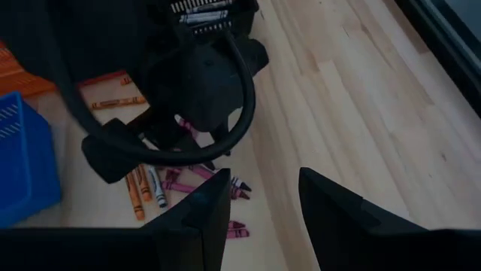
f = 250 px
If the picture were mirrored top-to-bottom, would the magenta crayon at x=234, y=233 then sit nearer the top edge than the orange crayon at x=131, y=181?
[A] yes
[B] no
=> [A]
If the photo were a map with north at the top, would the orange crayon at x=131, y=181 be north of the magenta crayon at x=234, y=233?
[A] no
[B] yes
=> [B]
Suppose wrapping paper unrolled sideways across the frame reached the magenta crayon at x=234, y=233 first and the orange crayon at x=131, y=181 second. Which edge, right or left, did it start at?
[A] right
[B] left
=> [A]
Which one, the orange crayon at x=131, y=181 or the magenta crayon at x=234, y=233, is not the rightmost of the two?
[A] the magenta crayon
[B] the orange crayon
=> [B]
